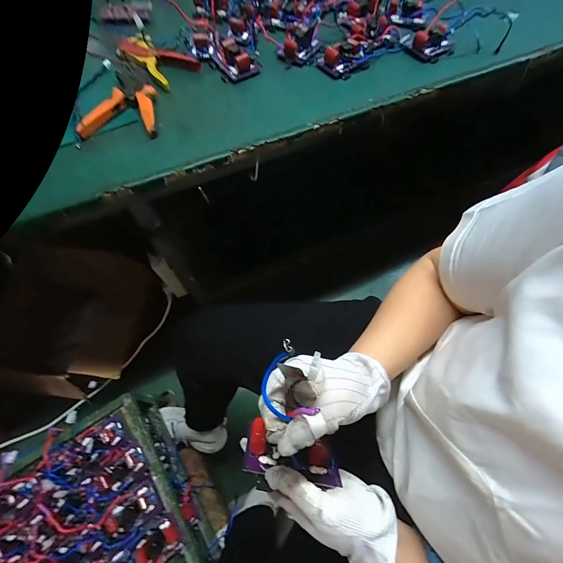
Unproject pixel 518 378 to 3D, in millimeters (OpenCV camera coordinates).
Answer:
(146, 60, 174)

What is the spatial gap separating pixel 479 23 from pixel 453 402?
753 mm

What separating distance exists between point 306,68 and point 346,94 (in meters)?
0.094

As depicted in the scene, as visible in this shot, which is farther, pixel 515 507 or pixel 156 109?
pixel 156 109

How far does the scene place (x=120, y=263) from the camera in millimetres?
1028

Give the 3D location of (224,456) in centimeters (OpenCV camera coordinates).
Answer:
(-16.9, 51.7, 83.8)

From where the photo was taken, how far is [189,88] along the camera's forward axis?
565 millimetres

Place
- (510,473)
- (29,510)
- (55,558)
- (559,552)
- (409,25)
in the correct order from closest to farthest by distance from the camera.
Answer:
(559,552) < (510,473) < (55,558) < (29,510) < (409,25)

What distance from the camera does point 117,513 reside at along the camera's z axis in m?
0.554

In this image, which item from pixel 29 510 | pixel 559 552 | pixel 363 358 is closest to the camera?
pixel 559 552

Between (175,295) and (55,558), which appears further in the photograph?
(175,295)

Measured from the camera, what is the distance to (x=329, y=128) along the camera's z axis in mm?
511

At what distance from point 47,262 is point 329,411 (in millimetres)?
1047

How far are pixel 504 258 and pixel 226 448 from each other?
2.886 feet

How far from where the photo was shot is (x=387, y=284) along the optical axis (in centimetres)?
116.2

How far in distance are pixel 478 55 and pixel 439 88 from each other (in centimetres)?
16.0

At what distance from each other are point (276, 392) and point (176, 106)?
1.894 feet

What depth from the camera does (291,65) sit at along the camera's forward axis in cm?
56.9

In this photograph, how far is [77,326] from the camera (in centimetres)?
98.8

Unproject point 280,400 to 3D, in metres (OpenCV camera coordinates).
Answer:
(-0.001, 0.095, 0.227)

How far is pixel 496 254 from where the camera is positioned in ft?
0.809

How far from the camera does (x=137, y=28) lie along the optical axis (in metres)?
0.537
